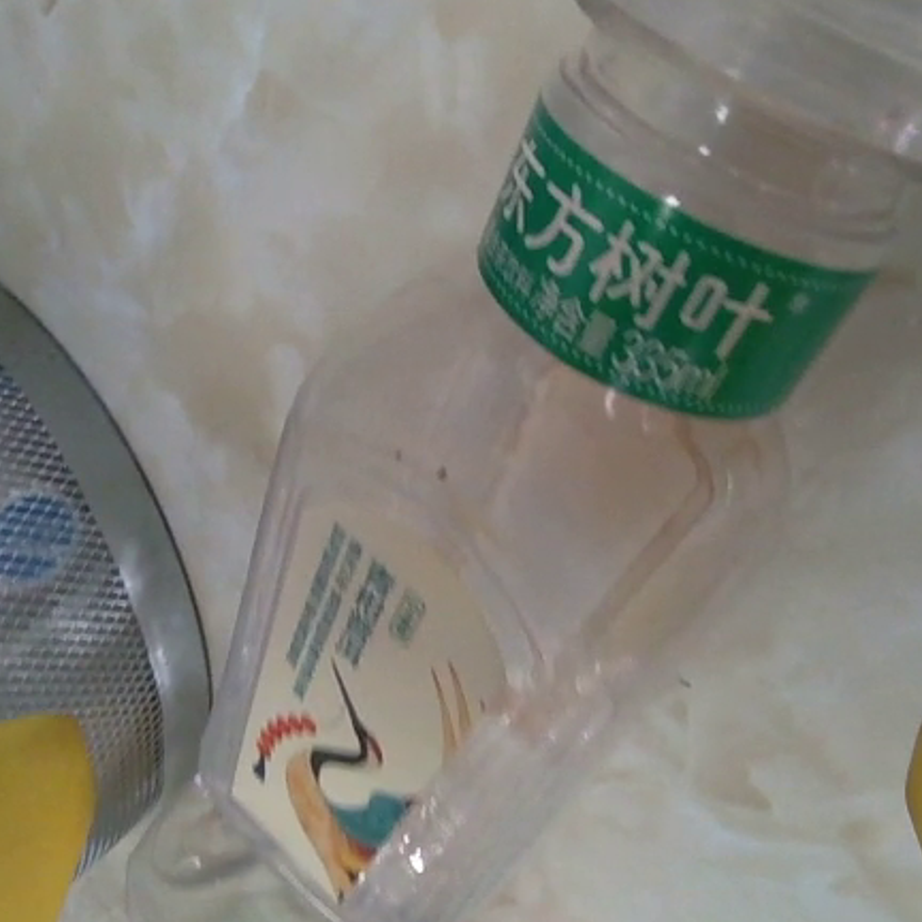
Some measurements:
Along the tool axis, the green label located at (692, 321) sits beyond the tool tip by 0.6 centimetres.
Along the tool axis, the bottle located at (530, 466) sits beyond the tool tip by 0.9 centimetres.
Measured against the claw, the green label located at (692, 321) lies right.
